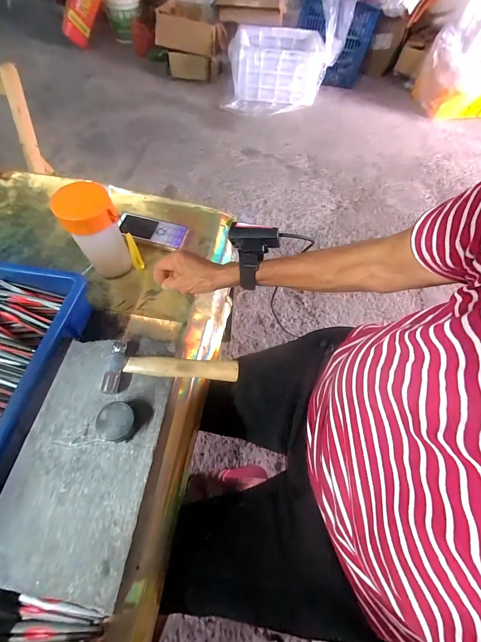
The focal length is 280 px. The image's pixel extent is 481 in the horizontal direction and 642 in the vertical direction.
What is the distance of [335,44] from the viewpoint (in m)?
1.710

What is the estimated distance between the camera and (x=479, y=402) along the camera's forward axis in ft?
0.550

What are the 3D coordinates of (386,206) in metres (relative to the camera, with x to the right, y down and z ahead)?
(0.732, -0.572, 1.388)

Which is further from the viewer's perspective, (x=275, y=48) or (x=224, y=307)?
(x=275, y=48)

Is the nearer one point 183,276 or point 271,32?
point 183,276

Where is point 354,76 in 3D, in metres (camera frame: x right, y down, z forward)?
(0.819, -1.760, 1.993)

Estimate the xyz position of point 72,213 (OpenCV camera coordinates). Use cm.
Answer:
(-20.6, -13.2, 34.1)

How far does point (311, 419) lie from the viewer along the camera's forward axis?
0.346 metres

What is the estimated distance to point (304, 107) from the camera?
183.5 centimetres

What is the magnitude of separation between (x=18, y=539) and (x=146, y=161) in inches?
66.92

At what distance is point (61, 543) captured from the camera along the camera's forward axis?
0.250 m

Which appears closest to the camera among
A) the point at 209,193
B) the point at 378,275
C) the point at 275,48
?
the point at 378,275

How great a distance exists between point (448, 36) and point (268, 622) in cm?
256.0

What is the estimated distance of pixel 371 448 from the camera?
0.243 m

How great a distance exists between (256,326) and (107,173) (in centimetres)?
127.5

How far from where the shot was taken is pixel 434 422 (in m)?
0.188

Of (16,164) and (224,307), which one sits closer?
(224,307)

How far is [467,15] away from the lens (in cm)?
149.6

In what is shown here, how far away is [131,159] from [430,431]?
186.6 centimetres

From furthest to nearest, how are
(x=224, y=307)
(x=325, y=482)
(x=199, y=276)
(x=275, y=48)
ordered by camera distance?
(x=275, y=48) > (x=224, y=307) > (x=199, y=276) > (x=325, y=482)

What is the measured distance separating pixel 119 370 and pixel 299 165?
1595mm

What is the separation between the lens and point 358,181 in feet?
4.860

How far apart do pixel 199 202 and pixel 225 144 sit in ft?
1.730
